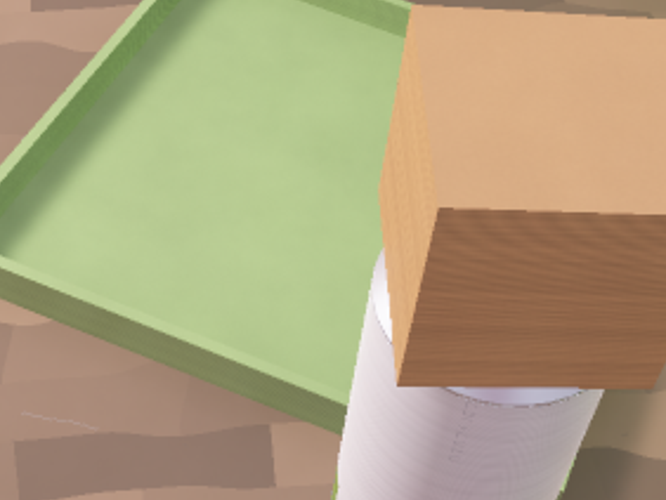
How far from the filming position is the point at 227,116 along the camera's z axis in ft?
2.302

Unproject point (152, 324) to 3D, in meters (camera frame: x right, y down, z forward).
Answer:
(-0.078, 0.032, 0.584)

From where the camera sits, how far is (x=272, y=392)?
581 millimetres

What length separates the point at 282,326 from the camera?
61.6 centimetres

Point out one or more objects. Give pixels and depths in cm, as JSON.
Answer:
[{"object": "block", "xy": [544, 199], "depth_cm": 21.4}]

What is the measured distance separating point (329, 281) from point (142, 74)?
168 mm

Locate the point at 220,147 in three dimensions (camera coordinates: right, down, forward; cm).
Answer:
(-5.7, -5.3, 68.7)

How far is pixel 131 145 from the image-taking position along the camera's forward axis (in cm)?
68.2

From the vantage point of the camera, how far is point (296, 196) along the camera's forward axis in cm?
66.9

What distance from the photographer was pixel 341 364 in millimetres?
605

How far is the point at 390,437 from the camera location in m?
0.277

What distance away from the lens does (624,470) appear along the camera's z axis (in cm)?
58.6
